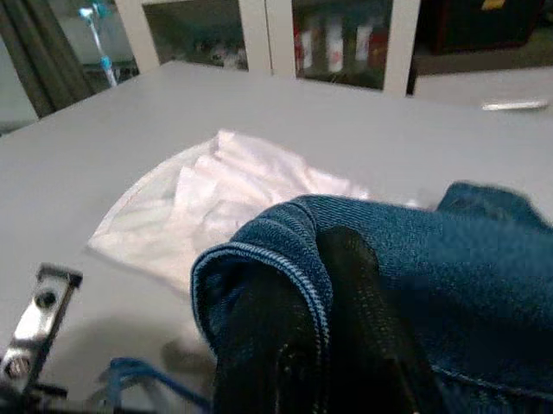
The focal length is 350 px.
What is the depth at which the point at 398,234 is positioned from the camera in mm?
100

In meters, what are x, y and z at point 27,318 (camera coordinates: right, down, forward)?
(-0.091, 0.041, 0.125)

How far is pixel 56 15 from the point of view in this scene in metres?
1.183

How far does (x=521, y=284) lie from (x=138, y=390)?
210mm

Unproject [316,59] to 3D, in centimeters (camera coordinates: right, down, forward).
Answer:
(10.5, -39.4, 94.0)

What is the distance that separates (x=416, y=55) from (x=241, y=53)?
17.99 inches

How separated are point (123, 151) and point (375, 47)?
2.412ft

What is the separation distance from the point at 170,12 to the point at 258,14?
0.742 ft

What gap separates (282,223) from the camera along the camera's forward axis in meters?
0.078

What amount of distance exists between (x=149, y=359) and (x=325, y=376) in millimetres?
200

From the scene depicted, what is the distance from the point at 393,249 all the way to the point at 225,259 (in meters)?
0.050

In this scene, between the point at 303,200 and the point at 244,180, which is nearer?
the point at 303,200

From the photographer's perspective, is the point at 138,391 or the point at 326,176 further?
the point at 326,176

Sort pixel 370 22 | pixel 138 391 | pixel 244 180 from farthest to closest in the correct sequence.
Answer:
1. pixel 370 22
2. pixel 244 180
3. pixel 138 391

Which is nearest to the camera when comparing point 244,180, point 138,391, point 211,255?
point 211,255

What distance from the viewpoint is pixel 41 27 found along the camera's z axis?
3.550 ft

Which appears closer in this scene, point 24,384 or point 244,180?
point 24,384

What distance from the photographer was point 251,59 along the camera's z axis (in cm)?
91.0

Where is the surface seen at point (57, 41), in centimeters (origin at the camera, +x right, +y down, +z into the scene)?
(-71.5, -52.8, 111.9)

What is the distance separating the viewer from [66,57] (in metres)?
1.154

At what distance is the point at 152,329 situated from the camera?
237 millimetres

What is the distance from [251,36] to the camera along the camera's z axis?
875mm

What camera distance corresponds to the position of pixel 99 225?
31.5cm
